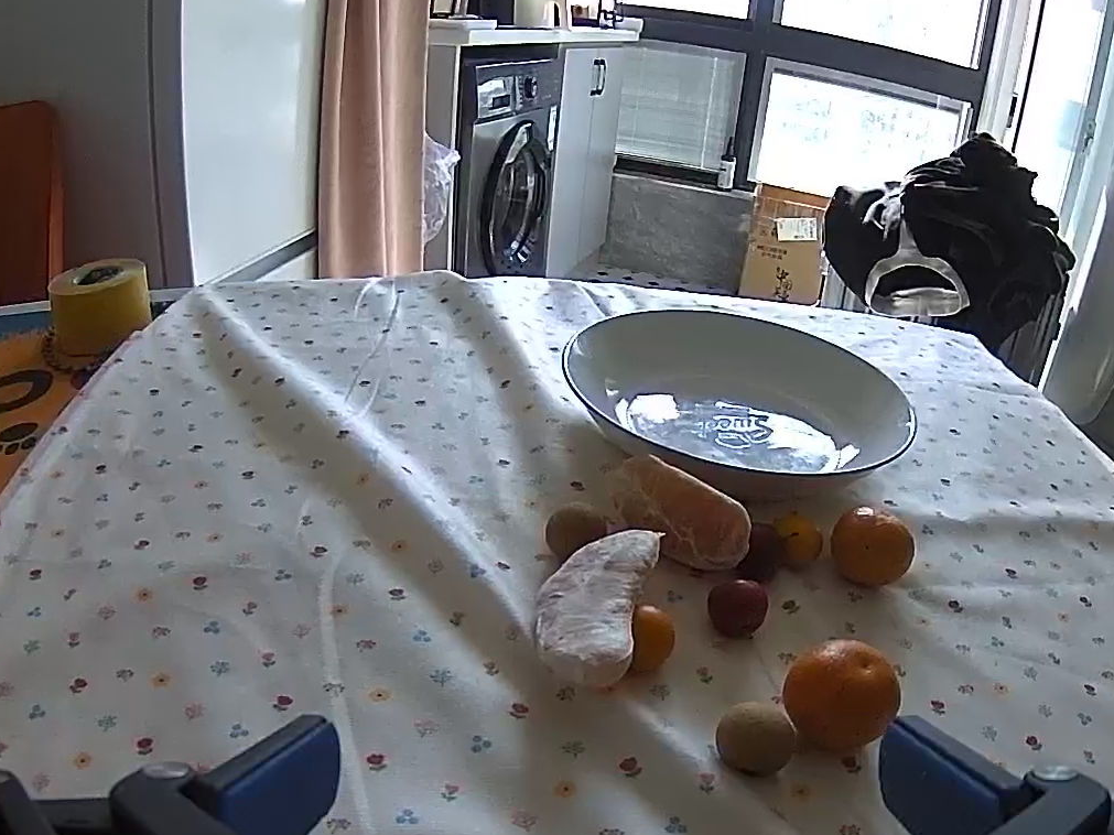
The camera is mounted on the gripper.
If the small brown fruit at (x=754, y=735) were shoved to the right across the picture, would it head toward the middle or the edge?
The edge

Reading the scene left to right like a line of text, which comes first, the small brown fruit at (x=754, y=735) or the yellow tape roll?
The yellow tape roll

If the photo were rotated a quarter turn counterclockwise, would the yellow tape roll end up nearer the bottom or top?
Bottom

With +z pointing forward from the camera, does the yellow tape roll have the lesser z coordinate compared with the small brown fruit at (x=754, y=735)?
No

